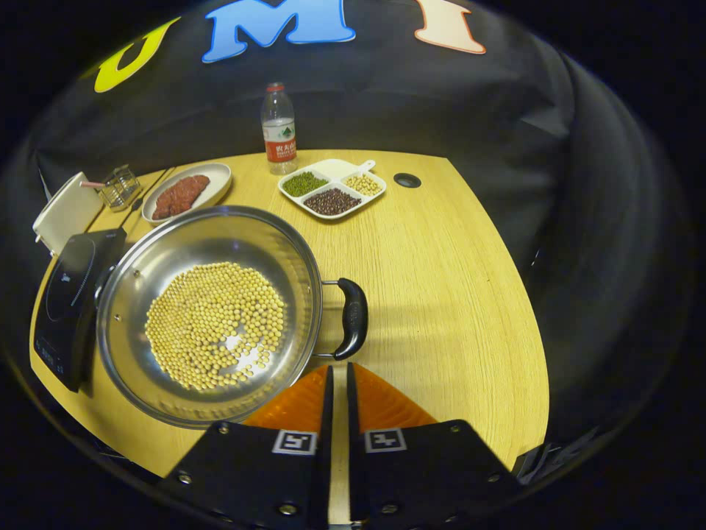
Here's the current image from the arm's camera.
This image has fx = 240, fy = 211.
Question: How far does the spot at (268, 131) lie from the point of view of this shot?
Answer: Depth: 354 millimeters.

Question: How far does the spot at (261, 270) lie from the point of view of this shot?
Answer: Depth: 261 millimeters.

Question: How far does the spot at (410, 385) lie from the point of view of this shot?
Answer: Depth: 207 millimeters.

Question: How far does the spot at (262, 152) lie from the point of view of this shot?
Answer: Depth: 515 millimeters.

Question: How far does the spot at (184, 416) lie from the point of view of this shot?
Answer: Depth: 121 millimeters.

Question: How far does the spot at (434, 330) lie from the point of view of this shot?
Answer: Depth: 248 millimeters.

